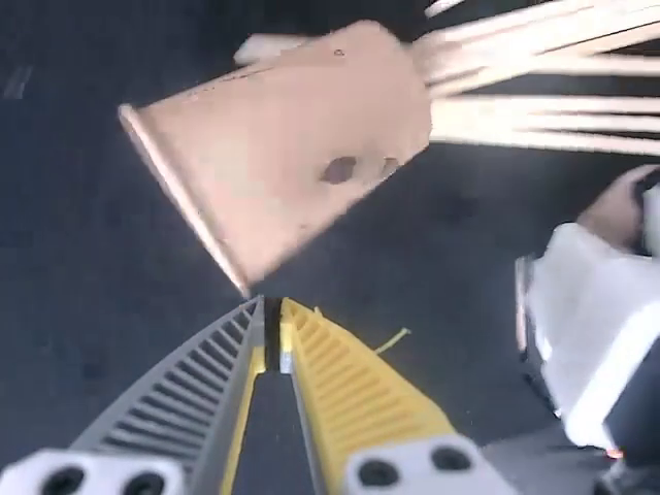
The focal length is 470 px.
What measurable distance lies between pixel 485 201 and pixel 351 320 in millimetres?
98

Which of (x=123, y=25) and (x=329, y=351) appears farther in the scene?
(x=123, y=25)

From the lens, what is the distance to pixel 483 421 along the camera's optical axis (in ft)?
0.874

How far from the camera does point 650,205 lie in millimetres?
200

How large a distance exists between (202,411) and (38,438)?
39.6 cm

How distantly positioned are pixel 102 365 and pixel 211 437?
291 mm

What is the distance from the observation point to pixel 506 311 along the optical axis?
238mm

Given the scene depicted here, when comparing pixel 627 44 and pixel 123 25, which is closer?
pixel 627 44

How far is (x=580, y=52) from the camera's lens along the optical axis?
0.187m

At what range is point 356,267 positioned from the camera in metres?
0.250

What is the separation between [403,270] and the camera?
24.4 cm

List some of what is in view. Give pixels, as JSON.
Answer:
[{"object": "brown paper cup", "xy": [289, 155]}]

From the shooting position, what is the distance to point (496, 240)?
22.5 centimetres

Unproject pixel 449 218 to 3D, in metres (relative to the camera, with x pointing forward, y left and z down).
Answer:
(0.226, -0.063, -0.011)

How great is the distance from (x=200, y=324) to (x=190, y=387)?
8.16 inches

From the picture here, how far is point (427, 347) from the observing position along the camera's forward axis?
258 mm

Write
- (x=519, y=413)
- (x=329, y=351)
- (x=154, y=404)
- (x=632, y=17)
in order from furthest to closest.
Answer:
(x=519, y=413) > (x=632, y=17) > (x=329, y=351) > (x=154, y=404)

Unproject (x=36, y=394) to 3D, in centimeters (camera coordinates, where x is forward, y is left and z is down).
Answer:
(37.0, 22.1, 12.0)
